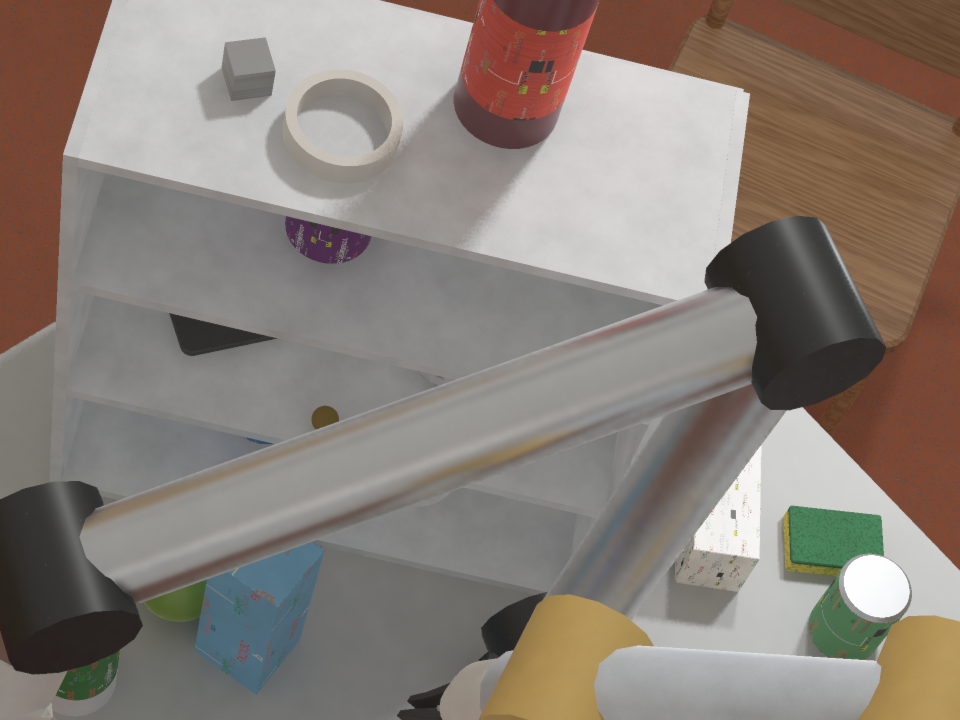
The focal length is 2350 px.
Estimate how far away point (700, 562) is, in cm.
233.6
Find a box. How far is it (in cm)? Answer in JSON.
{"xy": [257, 614], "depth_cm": 210.3}
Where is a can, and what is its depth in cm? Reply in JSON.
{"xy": [860, 607], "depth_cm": 227.7}
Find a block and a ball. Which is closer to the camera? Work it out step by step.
Block: at (248, 69), depth ≈ 186.1 cm
Ball: at (324, 417), depth ≈ 215.0 cm
Comparison: 186.1 < 215.0
Closer to the camera: block
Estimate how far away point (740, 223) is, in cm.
317.0
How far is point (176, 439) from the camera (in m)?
2.348
